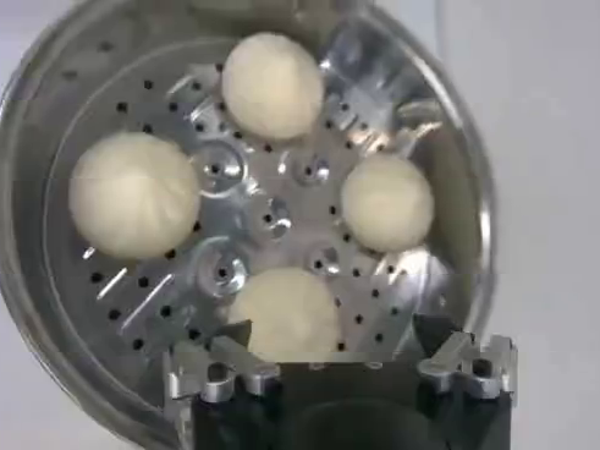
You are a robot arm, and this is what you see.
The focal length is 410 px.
larger camera distance the spot at (49, 416) or the spot at (475, 75): The spot at (475, 75)
measured depth of the spot at (12, 300): 7 in
closer to viewer the spot at (372, 257) vs the spot at (274, 54): The spot at (274, 54)
viewer distance to the spot at (394, 184): 12 in
the spot at (49, 416) ↔ the spot at (372, 257) distance: 12 in
